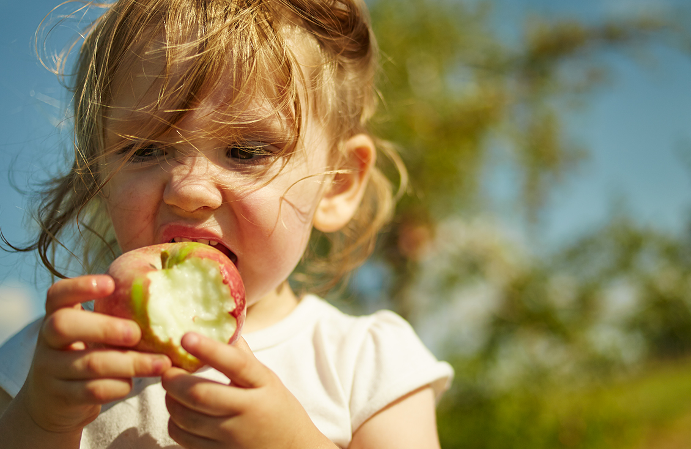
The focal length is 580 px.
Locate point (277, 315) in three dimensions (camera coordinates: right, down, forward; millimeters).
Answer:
(-150, 202, 1281)

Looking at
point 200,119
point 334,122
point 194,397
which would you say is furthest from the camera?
point 334,122

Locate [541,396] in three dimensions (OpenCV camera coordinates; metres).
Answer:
(1.19, 1.04, 3.44)

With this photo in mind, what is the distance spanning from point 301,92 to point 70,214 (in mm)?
525

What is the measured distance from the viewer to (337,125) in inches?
52.3

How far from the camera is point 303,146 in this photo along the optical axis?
3.76 feet

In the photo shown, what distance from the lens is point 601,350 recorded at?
365 cm

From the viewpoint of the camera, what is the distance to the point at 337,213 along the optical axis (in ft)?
4.51

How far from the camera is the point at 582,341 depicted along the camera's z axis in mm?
3614

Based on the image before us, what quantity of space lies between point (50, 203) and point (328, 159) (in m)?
0.60

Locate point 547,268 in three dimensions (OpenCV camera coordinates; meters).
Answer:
(1.30, 0.28, 3.69)

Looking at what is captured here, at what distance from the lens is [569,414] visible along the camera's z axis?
3394 millimetres

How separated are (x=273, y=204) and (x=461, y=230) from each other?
2.67 metres

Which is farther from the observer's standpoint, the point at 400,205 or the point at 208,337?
the point at 400,205

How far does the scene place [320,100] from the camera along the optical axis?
123 cm

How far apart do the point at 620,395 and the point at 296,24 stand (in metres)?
3.31

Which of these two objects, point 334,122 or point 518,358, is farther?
point 518,358

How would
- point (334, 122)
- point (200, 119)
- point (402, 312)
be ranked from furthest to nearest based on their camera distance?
point (402, 312)
point (334, 122)
point (200, 119)

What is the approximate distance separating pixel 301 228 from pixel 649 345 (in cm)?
384

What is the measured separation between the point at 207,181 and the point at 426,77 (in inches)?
115

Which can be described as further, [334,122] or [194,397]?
[334,122]

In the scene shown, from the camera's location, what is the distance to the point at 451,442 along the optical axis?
11.1 feet

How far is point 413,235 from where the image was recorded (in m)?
3.46
